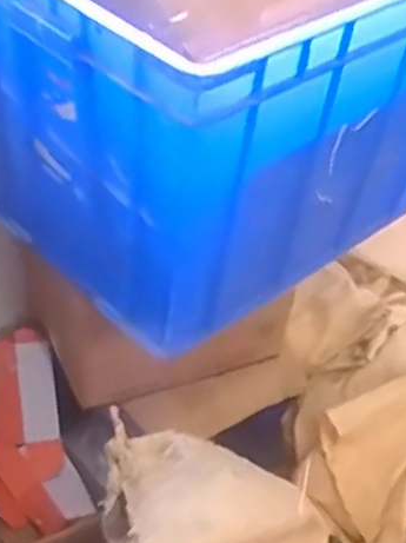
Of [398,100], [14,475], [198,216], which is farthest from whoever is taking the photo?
[14,475]

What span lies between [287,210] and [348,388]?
1.583 ft

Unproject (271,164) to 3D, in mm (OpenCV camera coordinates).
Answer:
(69, -107, 787)

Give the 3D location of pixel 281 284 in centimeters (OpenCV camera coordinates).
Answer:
(10.0, 1.9, 96.7)

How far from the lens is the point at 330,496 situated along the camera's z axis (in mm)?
1154

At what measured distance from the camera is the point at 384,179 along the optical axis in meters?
1.008

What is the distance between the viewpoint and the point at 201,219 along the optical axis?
77.2 centimetres

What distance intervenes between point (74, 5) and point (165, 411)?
0.649 meters

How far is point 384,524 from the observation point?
3.834ft

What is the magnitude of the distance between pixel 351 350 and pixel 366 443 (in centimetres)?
17.5

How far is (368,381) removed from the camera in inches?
49.29

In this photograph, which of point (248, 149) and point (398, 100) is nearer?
point (248, 149)

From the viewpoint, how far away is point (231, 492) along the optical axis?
0.856 metres

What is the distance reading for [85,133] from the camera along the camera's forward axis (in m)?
0.789

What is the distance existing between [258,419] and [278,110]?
67.9 centimetres

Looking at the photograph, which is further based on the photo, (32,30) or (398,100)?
(398,100)

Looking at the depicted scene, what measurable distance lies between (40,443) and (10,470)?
70 mm

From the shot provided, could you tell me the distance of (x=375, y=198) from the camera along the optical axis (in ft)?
3.367

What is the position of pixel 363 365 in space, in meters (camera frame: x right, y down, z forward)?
(0.270, 0.162, 1.273)

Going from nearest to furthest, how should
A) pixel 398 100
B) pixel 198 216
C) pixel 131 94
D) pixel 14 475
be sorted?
pixel 131 94 → pixel 198 216 → pixel 398 100 → pixel 14 475

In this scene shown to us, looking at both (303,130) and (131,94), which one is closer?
(131,94)

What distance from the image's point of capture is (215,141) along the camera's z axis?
69.3 centimetres

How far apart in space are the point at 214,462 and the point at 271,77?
17.95 inches
